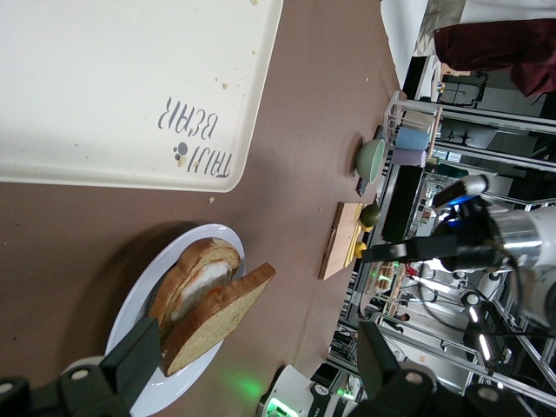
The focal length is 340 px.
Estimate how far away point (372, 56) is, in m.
0.846
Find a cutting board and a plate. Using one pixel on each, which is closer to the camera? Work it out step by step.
Cutting board: at (346, 221), depth ≈ 102.0 cm
Plate: at (162, 390), depth ≈ 37.4 cm
Comparison: 37.4 < 102.0
Answer: plate
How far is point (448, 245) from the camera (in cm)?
42.0
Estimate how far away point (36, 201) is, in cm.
22.9
